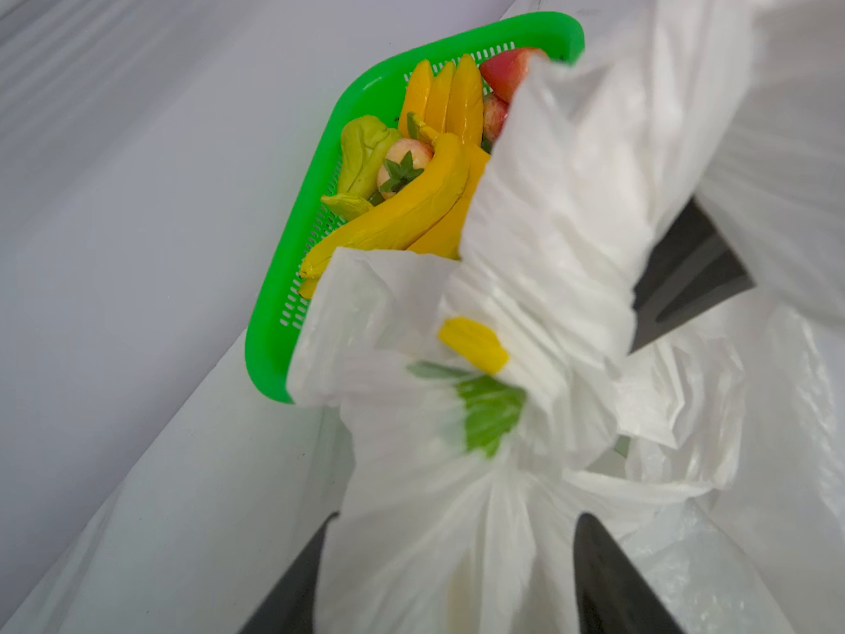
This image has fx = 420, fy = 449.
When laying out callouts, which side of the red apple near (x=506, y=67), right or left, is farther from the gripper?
right
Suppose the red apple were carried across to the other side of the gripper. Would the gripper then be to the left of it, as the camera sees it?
no
